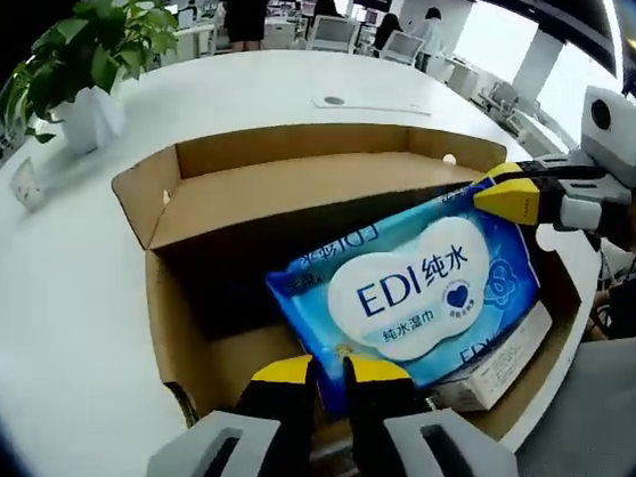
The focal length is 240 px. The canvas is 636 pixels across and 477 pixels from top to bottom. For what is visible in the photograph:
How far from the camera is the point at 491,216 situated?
13.5 cm

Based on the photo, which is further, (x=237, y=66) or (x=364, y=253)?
(x=237, y=66)

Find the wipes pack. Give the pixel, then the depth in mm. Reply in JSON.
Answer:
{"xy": [421, 291], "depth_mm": 129}

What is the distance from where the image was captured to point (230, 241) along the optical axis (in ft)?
0.382

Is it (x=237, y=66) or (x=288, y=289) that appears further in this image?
(x=237, y=66)

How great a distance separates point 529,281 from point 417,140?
0.236 metres

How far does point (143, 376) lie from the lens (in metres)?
0.128

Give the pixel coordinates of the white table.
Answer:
(63, 286)

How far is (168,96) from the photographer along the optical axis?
404 mm

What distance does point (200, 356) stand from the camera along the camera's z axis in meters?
0.114

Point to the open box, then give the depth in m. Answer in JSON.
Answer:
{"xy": [176, 190], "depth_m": 0.185}

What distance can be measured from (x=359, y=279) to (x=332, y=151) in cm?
18.9

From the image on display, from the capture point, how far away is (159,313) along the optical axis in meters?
0.084

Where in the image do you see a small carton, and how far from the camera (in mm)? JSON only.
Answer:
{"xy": [495, 361], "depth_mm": 108}

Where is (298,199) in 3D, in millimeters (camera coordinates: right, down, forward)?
(-11, -22, 135)

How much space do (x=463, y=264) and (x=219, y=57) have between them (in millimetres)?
944

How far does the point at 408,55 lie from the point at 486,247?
3189 mm

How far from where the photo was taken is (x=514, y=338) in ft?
0.386

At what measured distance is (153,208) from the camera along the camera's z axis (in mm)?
121

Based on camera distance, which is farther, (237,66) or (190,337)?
(237,66)

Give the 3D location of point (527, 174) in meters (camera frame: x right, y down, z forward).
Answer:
(0.146, -0.049, 0.118)
